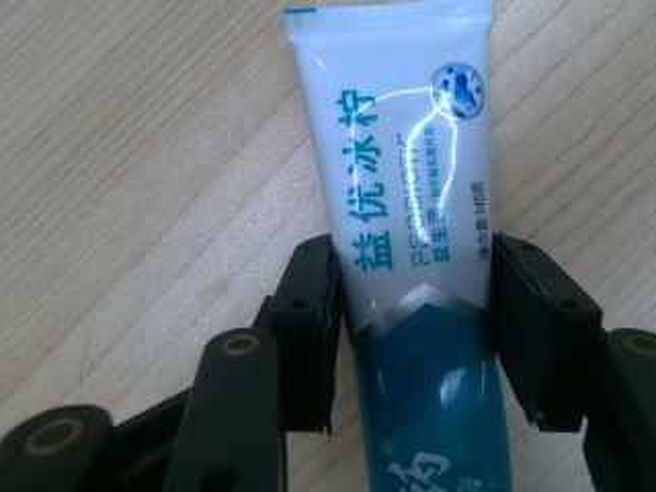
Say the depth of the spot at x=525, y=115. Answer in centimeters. It's roughly 10.3 cm from the lens.
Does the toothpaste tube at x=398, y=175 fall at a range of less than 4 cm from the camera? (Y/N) N
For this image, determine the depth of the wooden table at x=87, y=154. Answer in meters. Around 0.119 m.
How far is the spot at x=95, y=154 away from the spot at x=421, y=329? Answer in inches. Best guess: 3.7 in.
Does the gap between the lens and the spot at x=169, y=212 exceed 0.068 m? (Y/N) Y
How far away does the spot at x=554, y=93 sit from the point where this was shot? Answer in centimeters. 10.2 cm, roughly.
